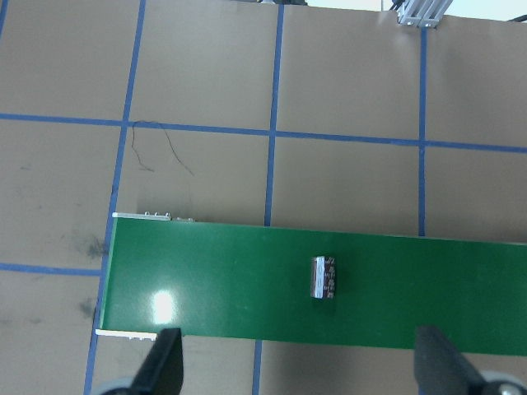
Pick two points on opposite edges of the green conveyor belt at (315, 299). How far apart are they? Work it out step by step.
Physical size ≈ 14.6 cm
Opposite edges: (313, 343), (320, 231)
Apparent size = √((320 − 313)² + (343 − 231)²) = 112 px
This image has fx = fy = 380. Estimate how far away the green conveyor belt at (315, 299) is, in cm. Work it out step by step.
Depth = focal length × physical size / apparent size = 380 × 14.6 / 112 = 49.5 cm
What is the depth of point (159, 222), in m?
0.521
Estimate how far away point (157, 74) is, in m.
0.638
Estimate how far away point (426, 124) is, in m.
0.626
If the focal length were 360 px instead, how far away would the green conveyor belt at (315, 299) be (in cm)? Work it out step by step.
Depth = focal length × physical size / apparent size = 360 × 14.6 / 112 = 46.9 cm
